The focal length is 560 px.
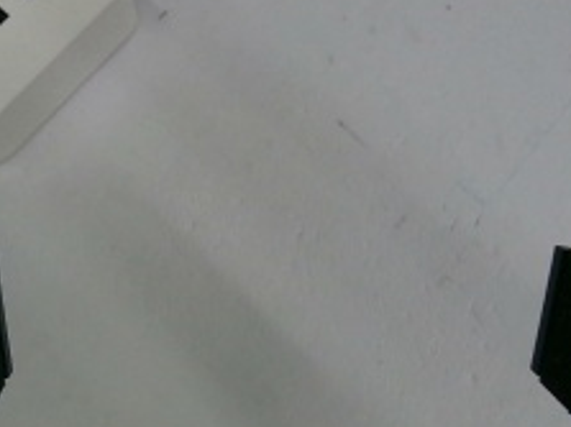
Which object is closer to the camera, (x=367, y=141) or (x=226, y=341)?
(x=226, y=341)

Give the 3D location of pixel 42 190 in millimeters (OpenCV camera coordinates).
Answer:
(-93, -9, 202)

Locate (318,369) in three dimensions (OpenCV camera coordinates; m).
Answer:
(0.012, 0.057, 0.205)

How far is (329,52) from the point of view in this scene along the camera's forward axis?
0.230 meters

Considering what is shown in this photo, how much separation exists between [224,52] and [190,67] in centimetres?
1.5

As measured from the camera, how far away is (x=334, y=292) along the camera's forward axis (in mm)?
212

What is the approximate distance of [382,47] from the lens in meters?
0.234

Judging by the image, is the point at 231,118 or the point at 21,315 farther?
the point at 231,118

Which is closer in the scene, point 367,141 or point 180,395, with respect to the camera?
point 180,395

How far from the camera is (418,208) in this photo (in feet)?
0.733

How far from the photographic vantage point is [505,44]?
0.243 meters

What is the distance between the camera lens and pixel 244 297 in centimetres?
20.6

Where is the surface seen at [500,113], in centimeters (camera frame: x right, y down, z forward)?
(8.4, -3.9, 23.6)

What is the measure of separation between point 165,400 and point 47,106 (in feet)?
0.383

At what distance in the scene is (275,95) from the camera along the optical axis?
8.79 inches

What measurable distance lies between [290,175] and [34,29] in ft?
0.348

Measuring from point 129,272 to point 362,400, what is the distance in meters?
0.097

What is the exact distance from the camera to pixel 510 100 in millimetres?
238

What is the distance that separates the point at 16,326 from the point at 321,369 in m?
0.113

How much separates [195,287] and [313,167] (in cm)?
6.5

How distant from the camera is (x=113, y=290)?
0.199 meters
